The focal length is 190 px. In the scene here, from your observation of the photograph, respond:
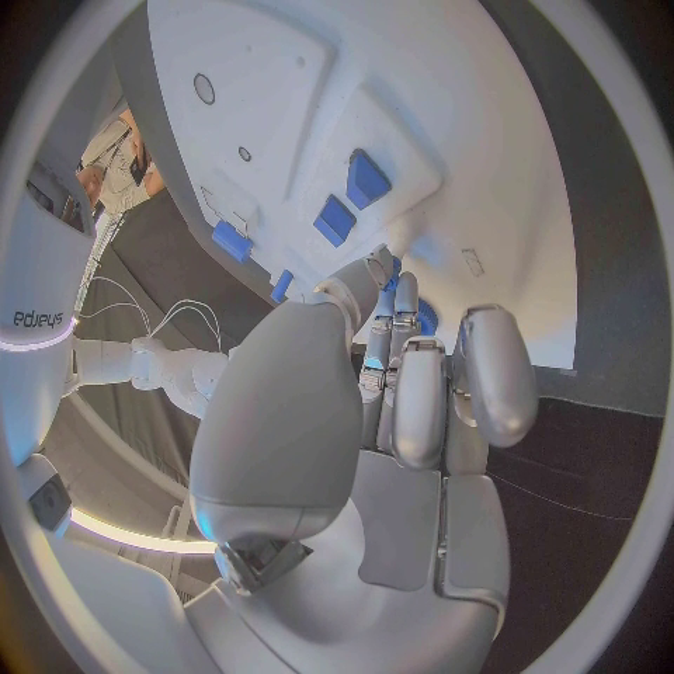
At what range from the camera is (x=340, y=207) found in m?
0.112

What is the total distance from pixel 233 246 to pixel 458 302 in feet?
0.998

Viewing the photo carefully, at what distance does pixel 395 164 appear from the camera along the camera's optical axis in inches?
2.97

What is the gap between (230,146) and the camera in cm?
11.1

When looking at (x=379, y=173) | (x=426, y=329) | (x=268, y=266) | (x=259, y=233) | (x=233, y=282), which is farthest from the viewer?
(x=233, y=282)

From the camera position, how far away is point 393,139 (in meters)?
0.066

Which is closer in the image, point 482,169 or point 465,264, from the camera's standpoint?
point 482,169

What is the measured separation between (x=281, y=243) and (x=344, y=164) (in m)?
0.155

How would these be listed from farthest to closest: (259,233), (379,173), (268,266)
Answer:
1. (268,266)
2. (259,233)
3. (379,173)

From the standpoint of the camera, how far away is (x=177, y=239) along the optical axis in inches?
30.19

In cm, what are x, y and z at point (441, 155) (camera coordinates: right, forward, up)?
(4.5, 6.3, 6.6)

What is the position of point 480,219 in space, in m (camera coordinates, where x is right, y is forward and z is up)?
(0.072, 0.074, 0.049)

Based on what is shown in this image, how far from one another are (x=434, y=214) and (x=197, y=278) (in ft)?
3.893

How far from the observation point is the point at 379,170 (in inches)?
3.22

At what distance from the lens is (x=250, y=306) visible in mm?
1046

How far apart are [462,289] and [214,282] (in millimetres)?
1155

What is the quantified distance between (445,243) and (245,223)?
19.6cm

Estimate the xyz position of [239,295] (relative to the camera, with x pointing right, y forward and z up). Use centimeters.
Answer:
(-58.2, 99.5, 20.5)

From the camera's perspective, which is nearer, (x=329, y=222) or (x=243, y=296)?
(x=329, y=222)

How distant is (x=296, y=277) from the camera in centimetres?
28.3

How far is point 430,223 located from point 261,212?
0.575 feet

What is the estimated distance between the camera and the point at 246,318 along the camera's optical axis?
1.060m

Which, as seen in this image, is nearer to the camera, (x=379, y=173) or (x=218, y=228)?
(x=379, y=173)
